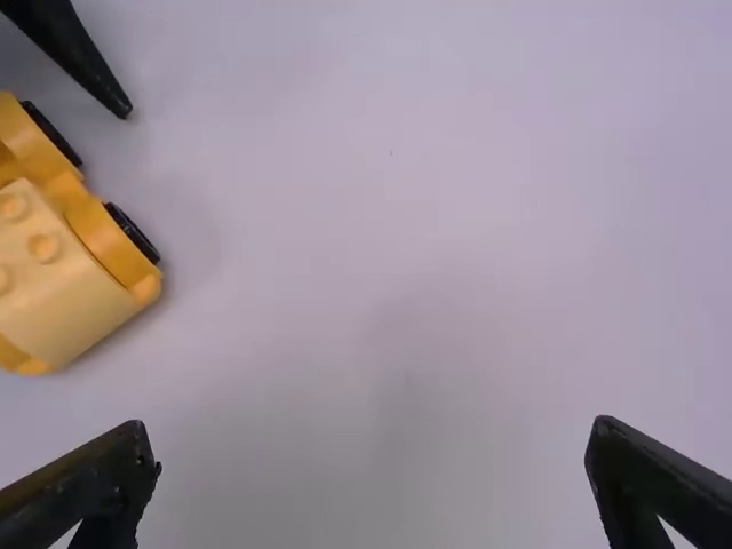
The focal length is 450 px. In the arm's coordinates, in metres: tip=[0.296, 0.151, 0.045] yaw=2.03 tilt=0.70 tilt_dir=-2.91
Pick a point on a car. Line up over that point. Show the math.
Car: pixel (57, 269)
Spot straight below the gripper: (331, 417)
Error right in the picture ≈ -0.087 m
Error up in the picture ≈ 0.046 m
Picture right, in the arm's axes = (cos(yaw), sin(yaw)) = (cos(2.03), sin(2.03)) = (-0.443, 0.896)
Picture up, in the arm's axes = (-sin(yaw), cos(yaw)) = (-0.896, -0.443)
Move = error right × picture right + error up × picture up = -0.087 × (-0.443, 0.896) + 0.046 × (-0.896, -0.443) = (-0.003, -0.098) m
New position = tip + move = (0.296, 0.151) + (-0.003, -0.098) = (0.293, 0.053) m
Distance to move = √((-0.003)² + (-0.098)²) = 0.098 m
Lined up already (within 0.02 m)? 0.098 ≥ 0.02, so no
